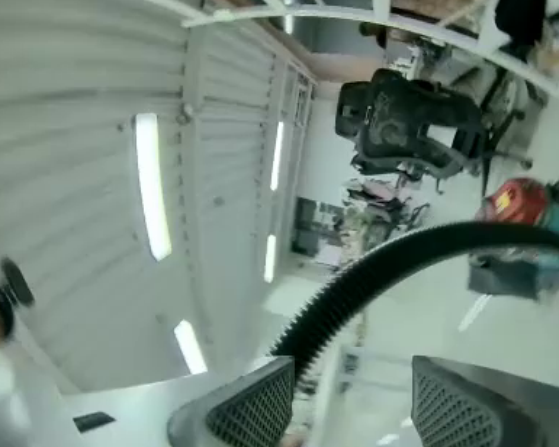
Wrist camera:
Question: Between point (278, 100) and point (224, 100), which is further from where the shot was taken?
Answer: Point (278, 100), it's more distant.

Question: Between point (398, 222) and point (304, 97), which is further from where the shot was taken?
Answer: Point (304, 97), it's more distant.

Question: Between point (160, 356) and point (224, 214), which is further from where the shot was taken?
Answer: Point (224, 214), it's more distant.

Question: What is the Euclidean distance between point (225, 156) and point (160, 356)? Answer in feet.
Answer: Close to 10 feet.

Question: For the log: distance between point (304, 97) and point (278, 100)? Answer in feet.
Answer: approx 4 feet

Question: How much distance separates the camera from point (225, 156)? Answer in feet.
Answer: Looks like 11 feet.

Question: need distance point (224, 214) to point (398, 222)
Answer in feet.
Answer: It comes to 9 feet.

